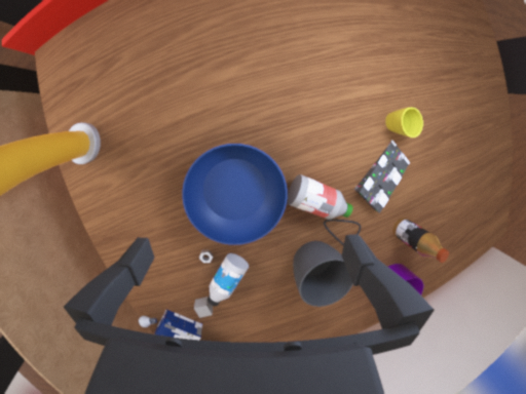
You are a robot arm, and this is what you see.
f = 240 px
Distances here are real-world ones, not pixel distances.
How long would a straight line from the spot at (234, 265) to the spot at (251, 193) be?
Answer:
15.2 cm
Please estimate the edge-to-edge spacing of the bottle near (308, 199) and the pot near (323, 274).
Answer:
6.0 cm
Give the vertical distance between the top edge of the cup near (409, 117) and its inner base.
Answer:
6.9 cm
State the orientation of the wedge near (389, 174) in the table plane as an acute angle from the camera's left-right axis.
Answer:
50 degrees
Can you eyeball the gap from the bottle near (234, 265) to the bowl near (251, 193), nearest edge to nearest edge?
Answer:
4.8 cm
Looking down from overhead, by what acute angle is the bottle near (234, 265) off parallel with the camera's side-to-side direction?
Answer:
60 degrees
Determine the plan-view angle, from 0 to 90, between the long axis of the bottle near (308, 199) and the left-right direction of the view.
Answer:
22 degrees
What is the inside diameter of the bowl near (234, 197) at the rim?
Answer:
18.6 cm
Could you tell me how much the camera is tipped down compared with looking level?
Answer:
73 degrees
